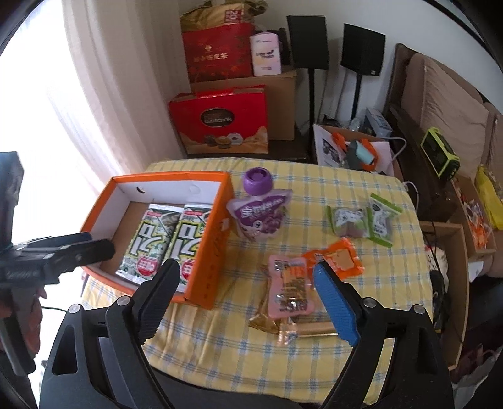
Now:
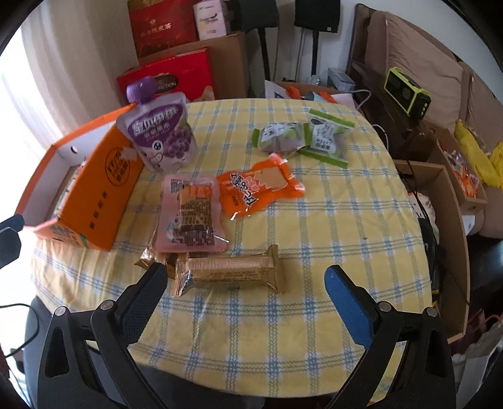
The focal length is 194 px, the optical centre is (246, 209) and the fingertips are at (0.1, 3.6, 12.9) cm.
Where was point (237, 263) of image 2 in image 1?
[326, 325]
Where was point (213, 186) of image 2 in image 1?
[305, 266]
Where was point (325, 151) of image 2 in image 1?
[378, 234]
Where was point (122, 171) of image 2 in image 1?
[221, 241]
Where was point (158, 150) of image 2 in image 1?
[258, 228]
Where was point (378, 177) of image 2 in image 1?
[411, 255]
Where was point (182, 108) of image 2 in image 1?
[286, 198]
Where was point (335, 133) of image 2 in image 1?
[387, 217]
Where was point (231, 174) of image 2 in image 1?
[315, 253]
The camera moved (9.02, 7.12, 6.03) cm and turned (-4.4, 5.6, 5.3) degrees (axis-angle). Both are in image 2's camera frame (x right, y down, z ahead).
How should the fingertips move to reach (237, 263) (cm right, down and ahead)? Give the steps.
Same point in image 1: (326, 325)
Lens distortion: too large to triangulate
Depth ≈ 13.6 cm
Right of the camera = (x − centre x) × depth / focal length = (237 − 246) × 13.6 / 194 = -0.6 cm
Down from the camera = (y − centre y) × depth / focal length = (263 − 209) × 13.6 / 194 = 3.8 cm
From the fingertips = (right, down, depth) − fingertips = (-0.6, 3.8, 13.6) − (0.1, 3.6, 12.9) = (-0.7, 0.2, 0.7) cm
Is that point where the fingertips would close? maybe
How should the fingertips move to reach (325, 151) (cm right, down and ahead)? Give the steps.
Same point in image 1: (378, 234)
Lens distortion: too large to triangulate
Depth ≈ 21.2 cm
Right of the camera ≈ 9.5 cm
Down from the camera ≈ -6.9 cm
From the fingertips = (right, down, depth) − fingertips = (9.5, -6.9, 21.2) − (0.1, 3.6, 12.9) = (9.4, -10.5, 8.3) cm
Is that point where the fingertips would close? no
